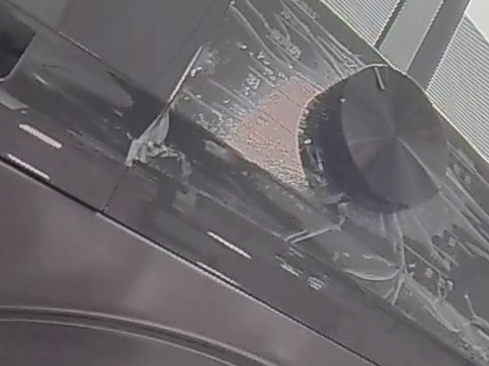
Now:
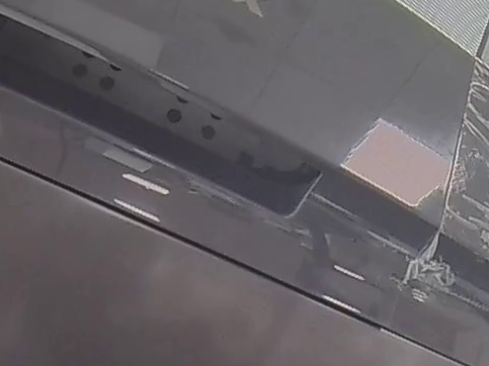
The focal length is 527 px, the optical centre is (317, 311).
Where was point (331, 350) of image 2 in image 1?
[37, 229]
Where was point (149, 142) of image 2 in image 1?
out of view
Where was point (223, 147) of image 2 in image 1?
out of view
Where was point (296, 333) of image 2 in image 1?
out of view
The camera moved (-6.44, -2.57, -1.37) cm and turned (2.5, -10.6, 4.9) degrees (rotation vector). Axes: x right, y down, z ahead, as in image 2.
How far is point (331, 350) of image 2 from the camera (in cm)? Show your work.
In image 1: (37, 229)
Lens distortion: too large to triangulate
Depth ≈ 18.1 cm
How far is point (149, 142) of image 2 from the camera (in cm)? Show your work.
In image 1: out of view, so can't triangulate
Depth ≈ 15.2 cm
